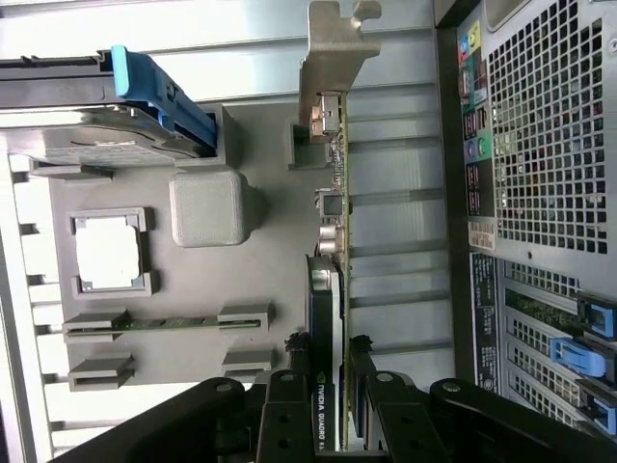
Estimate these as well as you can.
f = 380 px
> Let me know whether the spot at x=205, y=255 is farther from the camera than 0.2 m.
Yep
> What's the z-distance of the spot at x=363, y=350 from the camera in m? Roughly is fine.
0.14 m
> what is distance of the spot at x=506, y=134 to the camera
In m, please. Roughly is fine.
0.22 m
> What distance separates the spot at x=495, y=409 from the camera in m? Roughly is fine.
0.09 m
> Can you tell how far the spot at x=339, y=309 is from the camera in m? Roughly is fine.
0.14 m
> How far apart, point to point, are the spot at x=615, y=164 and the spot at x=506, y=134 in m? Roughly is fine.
0.08 m
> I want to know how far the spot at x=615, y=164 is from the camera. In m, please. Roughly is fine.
0.14 m
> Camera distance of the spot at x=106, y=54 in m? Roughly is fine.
0.13 m
